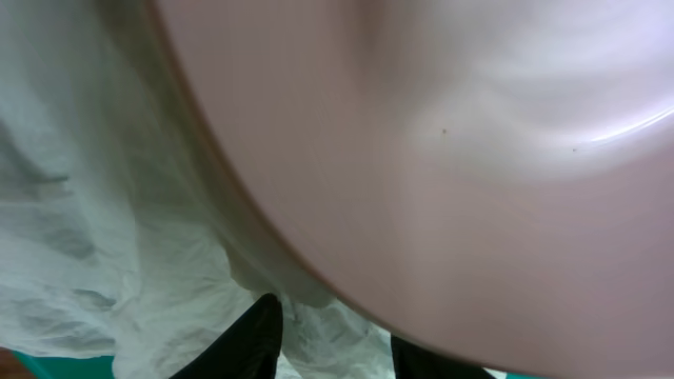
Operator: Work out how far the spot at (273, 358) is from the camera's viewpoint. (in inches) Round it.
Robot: ~3 inches
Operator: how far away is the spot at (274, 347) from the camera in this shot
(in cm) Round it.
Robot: ~9 centimetres
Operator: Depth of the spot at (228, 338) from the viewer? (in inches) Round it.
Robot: ~3 inches
